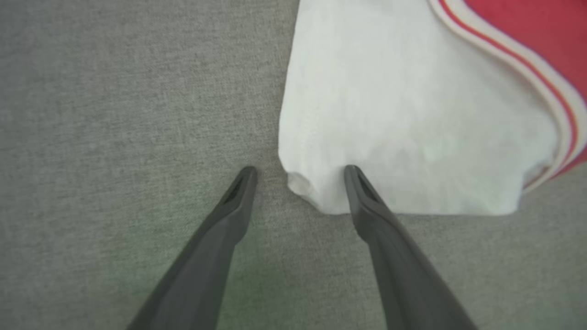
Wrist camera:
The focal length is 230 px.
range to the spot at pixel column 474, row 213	0.104 m.
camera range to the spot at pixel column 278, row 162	0.098 m.
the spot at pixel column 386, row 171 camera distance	0.102 m.
